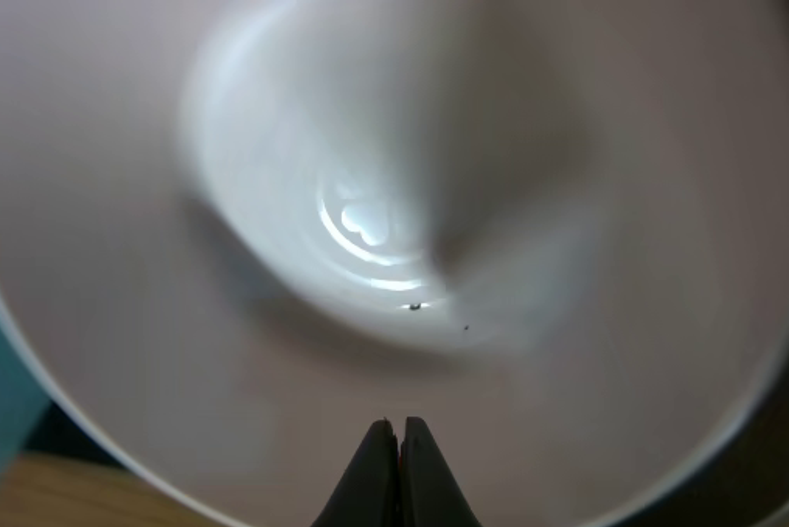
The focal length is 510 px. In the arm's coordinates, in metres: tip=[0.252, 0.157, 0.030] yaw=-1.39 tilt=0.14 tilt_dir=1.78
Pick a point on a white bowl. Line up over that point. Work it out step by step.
White bowl: pixel (584, 134)
Where the gripper would land: (411, 357)
Error right in the image ≈ 0.033 m
Error up in the image ≈ 0.055 m
Image right, in the arm's axes = (cos(yaw), sin(yaw)) = (cos(-1.39), sin(-1.39)) = (0.180, -0.984)
Image up, in the arm's axes = (-sin(yaw), cos(yaw)) = (0.984, 0.180)
Move = error right × image right + error up × image up = 0.033 × (0.180, -0.984) + 0.055 × (0.984, 0.180) = (0.060, -0.023) m
Goal = tip + move = (0.252, 0.157) + (0.060, -0.023) = (0.312, 0.134) m
Length of the move = √(0.060² + (-0.023)²) = 0.064 m
Already lined up (within 0.02 m)? 0.064 ≥ 0.02, so no
